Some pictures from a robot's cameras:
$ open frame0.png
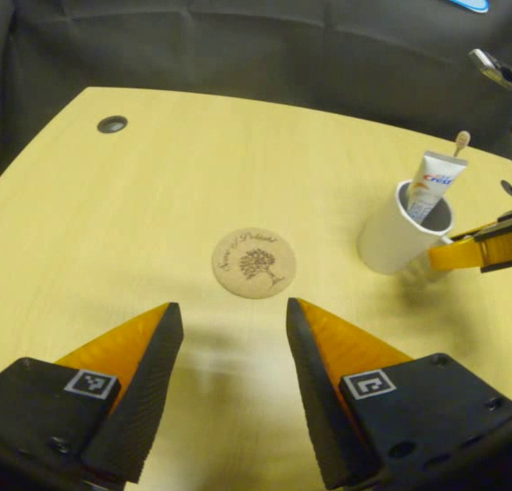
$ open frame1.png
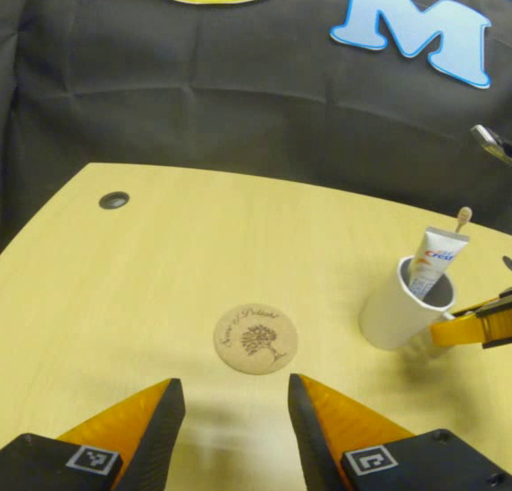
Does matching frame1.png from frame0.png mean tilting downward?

No.

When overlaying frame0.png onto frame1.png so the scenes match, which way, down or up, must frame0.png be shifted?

Down.

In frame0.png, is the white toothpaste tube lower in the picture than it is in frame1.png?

No.

